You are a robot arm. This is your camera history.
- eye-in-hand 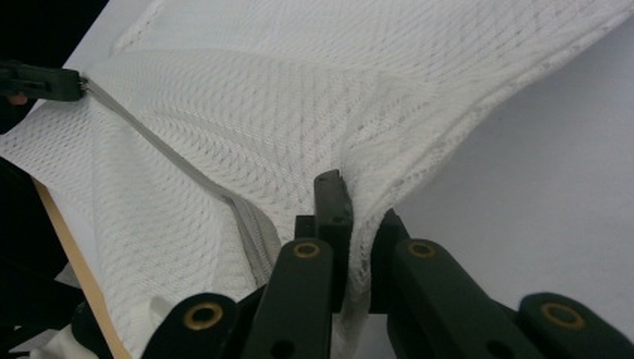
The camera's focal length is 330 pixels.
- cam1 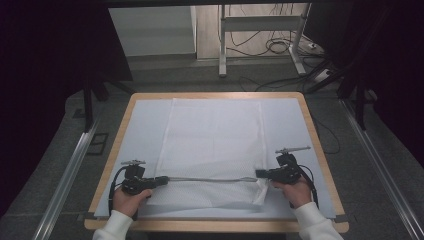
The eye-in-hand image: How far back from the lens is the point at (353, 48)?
Roughly 0.192 metres.

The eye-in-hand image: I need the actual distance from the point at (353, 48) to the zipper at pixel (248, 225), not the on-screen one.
roughly 0.119 metres

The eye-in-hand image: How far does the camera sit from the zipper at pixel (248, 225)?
The camera is 0.166 metres from the zipper at pixel (248, 225).

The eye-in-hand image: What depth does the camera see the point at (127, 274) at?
That's 0.185 metres.

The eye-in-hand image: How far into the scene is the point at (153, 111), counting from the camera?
0.244 metres.

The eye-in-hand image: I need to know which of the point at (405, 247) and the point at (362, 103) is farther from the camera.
Farther: the point at (362, 103)

